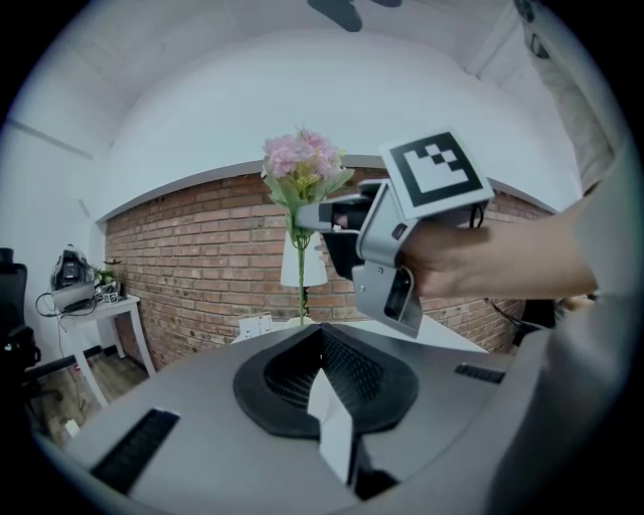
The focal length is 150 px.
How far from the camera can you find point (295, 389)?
0.072m

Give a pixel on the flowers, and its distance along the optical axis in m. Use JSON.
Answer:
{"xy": [302, 162], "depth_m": 0.156}

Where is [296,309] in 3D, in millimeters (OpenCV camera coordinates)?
(-108, 244, 651)

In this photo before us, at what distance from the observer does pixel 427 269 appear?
104 millimetres

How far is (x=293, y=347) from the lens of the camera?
0.078 meters

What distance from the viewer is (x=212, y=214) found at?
67.2 centimetres

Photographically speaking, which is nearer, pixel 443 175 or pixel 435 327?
pixel 443 175

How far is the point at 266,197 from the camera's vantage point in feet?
2.178

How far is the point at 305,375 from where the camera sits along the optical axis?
85 mm

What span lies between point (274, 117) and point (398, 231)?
2.530 feet

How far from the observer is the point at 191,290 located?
67.0cm

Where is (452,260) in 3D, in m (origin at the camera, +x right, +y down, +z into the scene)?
(0.094, 0.004, 0.089)

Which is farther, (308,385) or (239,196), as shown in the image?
(239,196)

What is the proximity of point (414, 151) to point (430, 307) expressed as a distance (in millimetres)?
788

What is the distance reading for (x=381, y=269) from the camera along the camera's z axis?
113 mm

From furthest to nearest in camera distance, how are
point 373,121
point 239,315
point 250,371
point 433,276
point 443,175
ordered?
point 239,315 → point 373,121 → point 433,276 → point 443,175 → point 250,371

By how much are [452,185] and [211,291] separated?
89.8cm

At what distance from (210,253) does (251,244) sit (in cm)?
23.6
